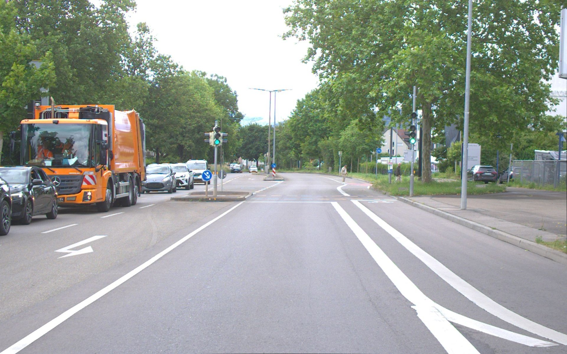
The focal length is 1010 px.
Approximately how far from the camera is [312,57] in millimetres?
52424

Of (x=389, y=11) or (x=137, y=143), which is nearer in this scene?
(x=137, y=143)

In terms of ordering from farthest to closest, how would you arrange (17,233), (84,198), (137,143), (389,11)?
(389,11)
(137,143)
(84,198)
(17,233)

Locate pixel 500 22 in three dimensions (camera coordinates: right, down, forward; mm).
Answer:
(10224, -6989, 47240)

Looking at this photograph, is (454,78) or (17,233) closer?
(17,233)

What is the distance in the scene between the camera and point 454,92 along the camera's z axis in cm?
5456

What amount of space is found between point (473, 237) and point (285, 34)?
32585 mm

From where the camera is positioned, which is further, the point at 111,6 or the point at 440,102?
the point at 111,6

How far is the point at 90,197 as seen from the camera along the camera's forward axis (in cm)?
2948

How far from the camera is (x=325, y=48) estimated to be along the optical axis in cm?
5160

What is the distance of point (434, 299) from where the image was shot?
435 inches

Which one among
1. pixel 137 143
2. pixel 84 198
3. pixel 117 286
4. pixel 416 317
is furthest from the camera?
pixel 137 143

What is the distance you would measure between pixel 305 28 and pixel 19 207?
32.2 metres

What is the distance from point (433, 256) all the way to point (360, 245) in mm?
2399

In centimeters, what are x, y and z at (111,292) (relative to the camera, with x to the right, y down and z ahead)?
(-193, 134, 1144)

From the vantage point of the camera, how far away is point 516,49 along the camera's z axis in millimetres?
49659

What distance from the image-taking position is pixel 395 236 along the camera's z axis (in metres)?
20.3

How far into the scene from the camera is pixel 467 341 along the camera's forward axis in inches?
334

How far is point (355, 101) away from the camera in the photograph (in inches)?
1910

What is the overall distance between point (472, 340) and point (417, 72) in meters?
37.5

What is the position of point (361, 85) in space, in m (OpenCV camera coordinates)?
(3.77, -4.12, 47.76)

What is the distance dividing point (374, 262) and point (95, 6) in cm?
5672

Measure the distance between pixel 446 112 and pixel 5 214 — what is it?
37.8 meters
